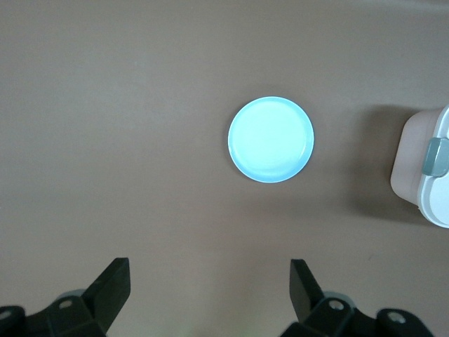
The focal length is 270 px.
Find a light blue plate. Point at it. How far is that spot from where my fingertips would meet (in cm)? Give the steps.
Where the fingertips would meet: at (209, 274), depth ~ 16.4 cm
Light blue plate: at (270, 137), depth ~ 60.3 cm
Ahead = object depth - fingertip depth = 60.3 - 16.4 = 43.9 cm
Right of the fingertips ~ 10.7 cm
Down from the fingertips ~ -13.8 cm
Straight-line distance = sqrt(ahead**2 + right**2 + down**2) = sqrt(43.9**2 + 10.7**2 + (-13.8)**2) = 47.2 cm
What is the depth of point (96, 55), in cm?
58.1
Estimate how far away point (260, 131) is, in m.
0.601
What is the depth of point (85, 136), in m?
0.606
